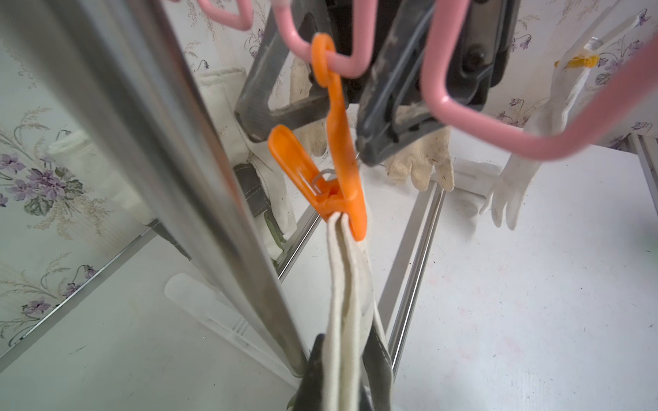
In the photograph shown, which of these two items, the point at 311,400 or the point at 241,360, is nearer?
the point at 311,400

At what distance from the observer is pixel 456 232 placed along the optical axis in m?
0.382

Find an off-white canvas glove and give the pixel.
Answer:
(346, 294)

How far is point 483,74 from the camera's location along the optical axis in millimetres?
95

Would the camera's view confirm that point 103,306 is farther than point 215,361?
Yes

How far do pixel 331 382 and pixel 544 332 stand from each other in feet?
1.158

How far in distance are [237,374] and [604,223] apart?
56.8cm

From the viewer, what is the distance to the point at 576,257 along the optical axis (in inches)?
13.69

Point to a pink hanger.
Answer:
(480, 134)

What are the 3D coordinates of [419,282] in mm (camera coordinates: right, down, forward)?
(124, 99, 335)

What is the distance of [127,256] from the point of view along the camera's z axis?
0.388 meters

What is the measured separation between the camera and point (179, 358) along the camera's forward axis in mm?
294

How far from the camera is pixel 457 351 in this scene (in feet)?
0.926

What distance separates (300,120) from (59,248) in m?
0.437

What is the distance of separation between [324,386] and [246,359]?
0.887 ft

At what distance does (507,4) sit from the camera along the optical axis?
0.083 meters

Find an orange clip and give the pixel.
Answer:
(339, 172)

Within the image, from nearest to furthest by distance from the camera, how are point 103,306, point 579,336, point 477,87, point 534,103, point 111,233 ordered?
point 477,87 → point 579,336 → point 103,306 → point 111,233 → point 534,103

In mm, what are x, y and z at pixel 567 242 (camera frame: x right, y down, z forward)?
(358, 53, 363)

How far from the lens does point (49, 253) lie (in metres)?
0.341
